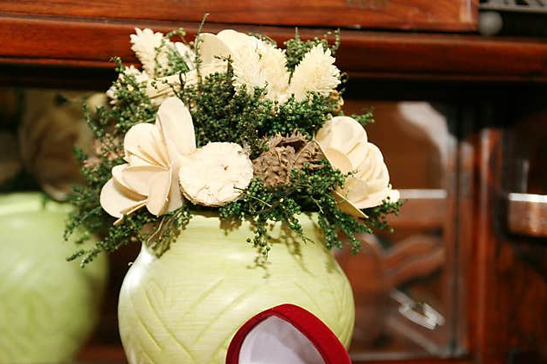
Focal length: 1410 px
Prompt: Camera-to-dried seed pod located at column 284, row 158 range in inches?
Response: Approximately 24.2 inches.

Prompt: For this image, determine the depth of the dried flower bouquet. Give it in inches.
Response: Approximately 23.8 inches.

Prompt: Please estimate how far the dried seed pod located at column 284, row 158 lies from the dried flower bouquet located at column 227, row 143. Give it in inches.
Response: Approximately 1.1 inches.

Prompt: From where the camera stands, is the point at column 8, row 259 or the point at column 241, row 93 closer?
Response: The point at column 241, row 93.

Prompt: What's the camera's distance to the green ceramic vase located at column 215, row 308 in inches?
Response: Approximately 24.1 inches.

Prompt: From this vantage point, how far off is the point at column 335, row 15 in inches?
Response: Approximately 27.0 inches.

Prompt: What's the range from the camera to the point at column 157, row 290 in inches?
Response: Approximately 24.5 inches.

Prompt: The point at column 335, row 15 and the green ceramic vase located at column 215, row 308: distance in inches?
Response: Approximately 6.6 inches.

